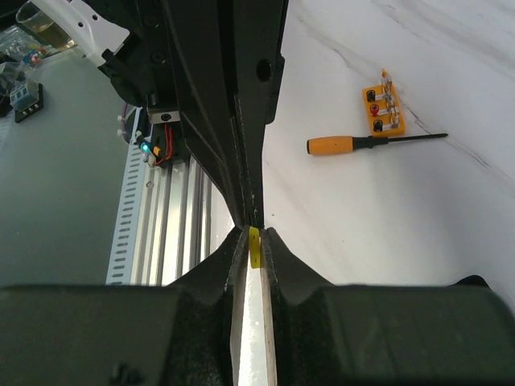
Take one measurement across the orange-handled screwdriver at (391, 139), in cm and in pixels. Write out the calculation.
True size ≈ 16.3 cm
Edge pixels: (306, 147), (447, 135)
Size in pixels = √((447 − 306)² + (147 − 135)²) = 142 px
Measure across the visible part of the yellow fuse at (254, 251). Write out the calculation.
True size ≈ 1.9 cm
Edge pixels: (253, 227), (256, 267)
Size in pixels = √((256 − 253)² + (267 − 227)²) = 40 px
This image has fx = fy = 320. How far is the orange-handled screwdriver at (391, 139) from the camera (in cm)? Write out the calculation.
Depth = focal length × true size / size in pixels = 320 × 16.3 / 142 = 36.7 cm
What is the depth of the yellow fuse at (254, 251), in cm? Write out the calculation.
Depth = focal length × true size / size in pixels = 320 × 1.9 / 40 = 15.2 cm
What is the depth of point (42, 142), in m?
0.640
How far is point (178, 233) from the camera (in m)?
0.432
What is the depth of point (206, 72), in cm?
14.0
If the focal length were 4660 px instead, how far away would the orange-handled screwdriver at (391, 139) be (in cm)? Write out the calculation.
Depth = focal length × true size / size in pixels = 4660 × 16.3 / 142 = 534.9 cm
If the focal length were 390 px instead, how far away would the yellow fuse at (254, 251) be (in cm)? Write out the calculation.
Depth = focal length × true size / size in pixels = 390 × 1.9 / 40 = 18.5 cm
